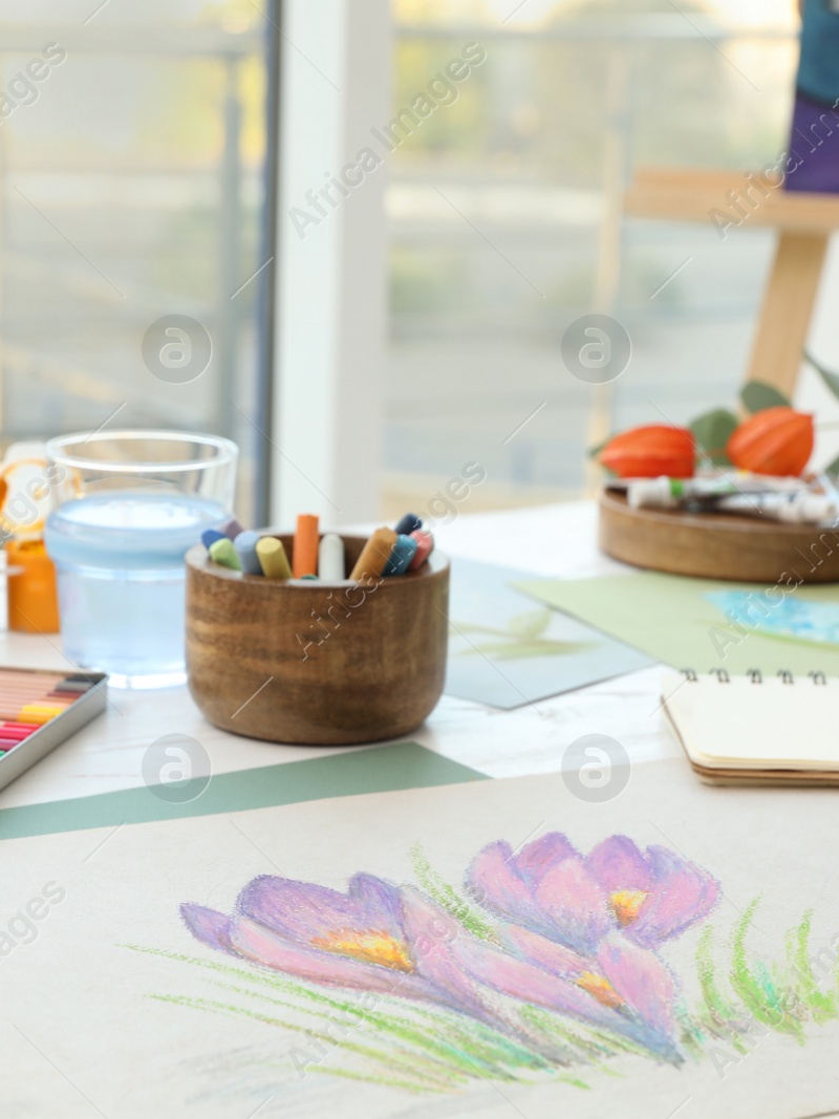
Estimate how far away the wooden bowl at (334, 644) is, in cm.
80.2
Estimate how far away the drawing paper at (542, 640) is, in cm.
99.1
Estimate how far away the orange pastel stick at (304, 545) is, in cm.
85.6
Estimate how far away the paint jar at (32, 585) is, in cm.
99.7
